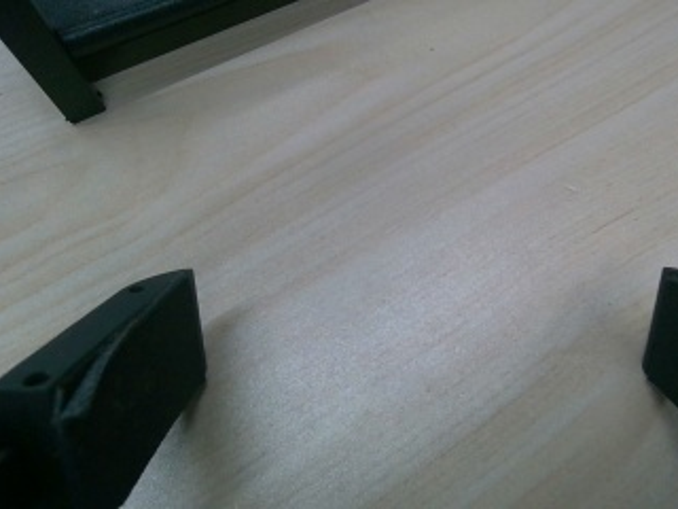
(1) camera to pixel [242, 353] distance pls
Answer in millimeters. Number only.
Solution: 139
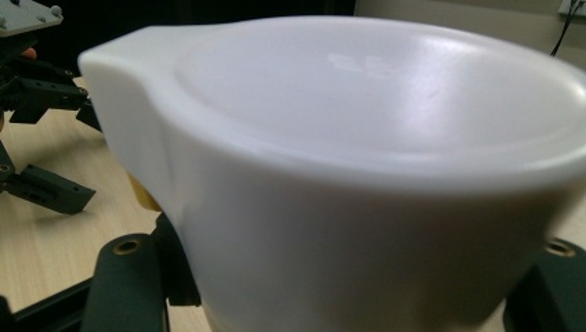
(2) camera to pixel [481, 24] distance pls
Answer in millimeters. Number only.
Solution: 1244
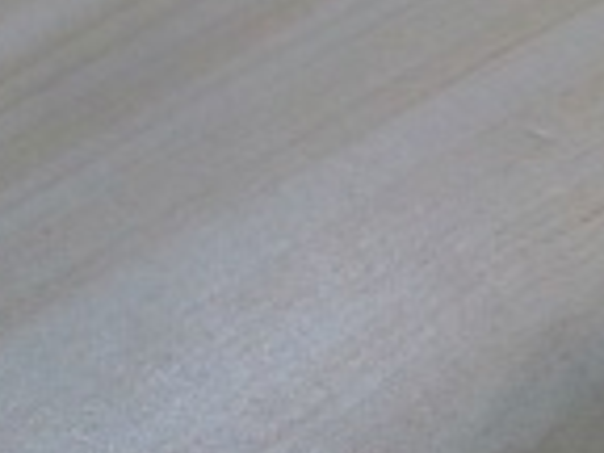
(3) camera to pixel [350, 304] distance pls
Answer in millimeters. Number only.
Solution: 149
